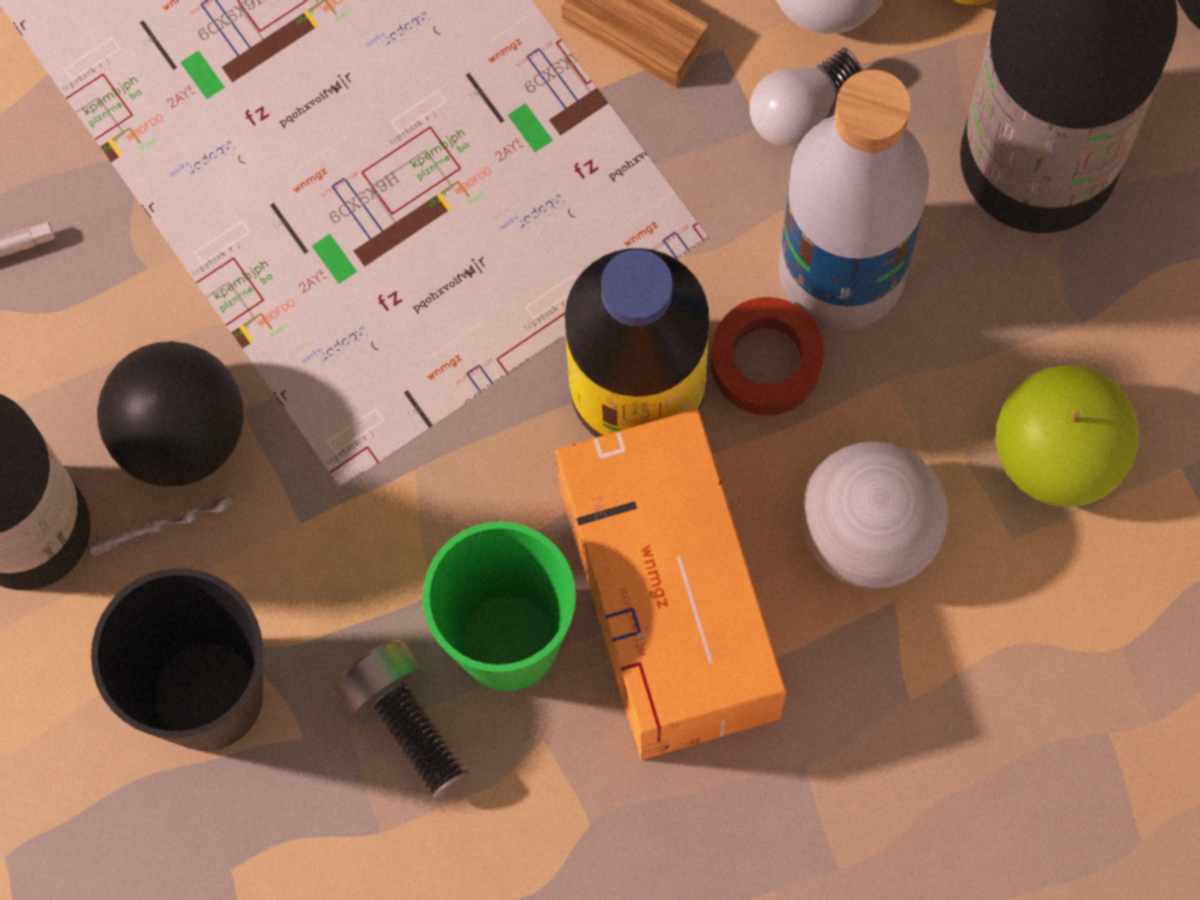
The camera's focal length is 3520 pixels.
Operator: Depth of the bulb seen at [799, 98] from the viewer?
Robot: ~1.64 m.
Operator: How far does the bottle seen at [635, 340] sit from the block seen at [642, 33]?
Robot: ~0.22 m.
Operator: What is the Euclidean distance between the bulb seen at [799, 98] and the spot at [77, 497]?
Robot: ~0.38 m.
